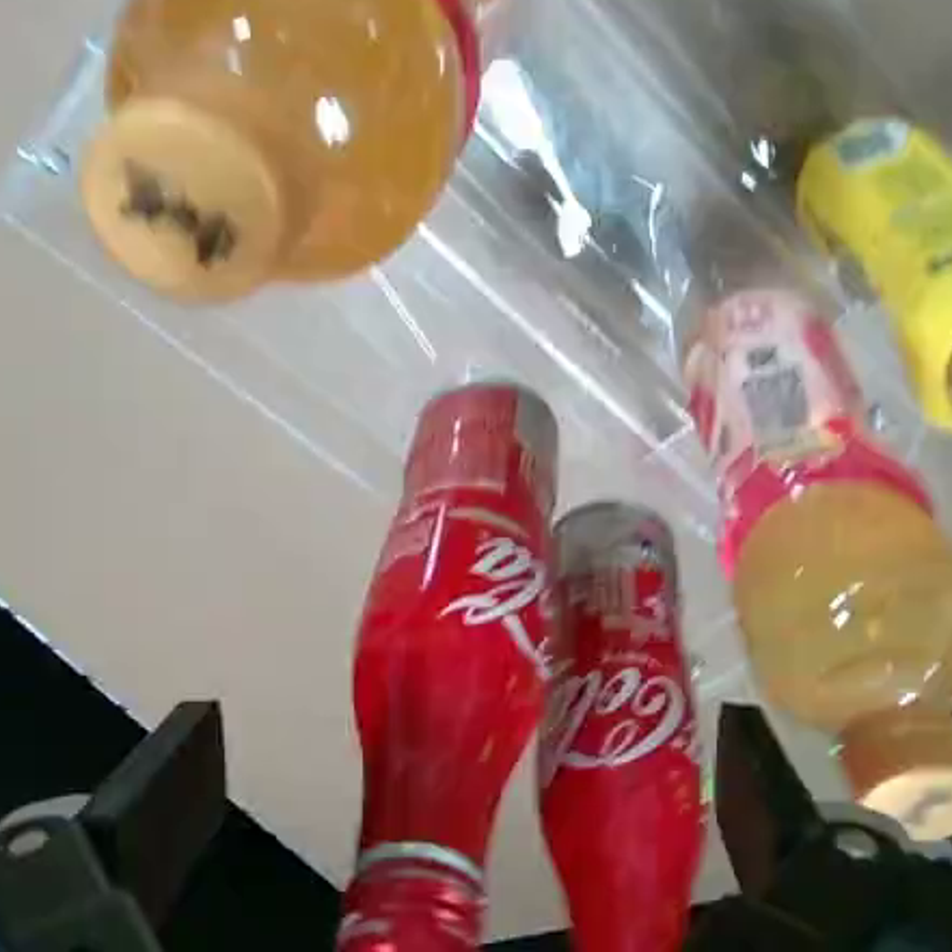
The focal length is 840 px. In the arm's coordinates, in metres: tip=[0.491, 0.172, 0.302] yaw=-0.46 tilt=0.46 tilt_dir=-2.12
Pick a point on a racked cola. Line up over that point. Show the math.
Racked cola: pixel (456, 672)
Where the gripper would land: (542, 200)
Offset right in the picture ≈ -0.009 m
Offset up in the picture ≈ -0.026 m
Picture right, in the arm's axes = (cos(yaw), sin(yaw)) = (cos(-0.46), sin(-0.46)) = (0.896, -0.444)
Picture up, in the arm's axes = (-sin(yaw), cos(yaw)) = (0.444, 0.896)
Move = offset right × picture right + offset up × picture up = -0.009 × (0.896, -0.444) + (-0.026) × (0.444, 0.896) = (-0.020, -0.019) m
New position = tip + move = (0.491, 0.172) + (-0.020, -0.019) = (0.471, 0.153) m
Distance to move = √((-0.020)² + (-0.019)²) = 0.028 m
Lined up before the move (within 0.02 m)? 0.028 ≥ 0.02, so no
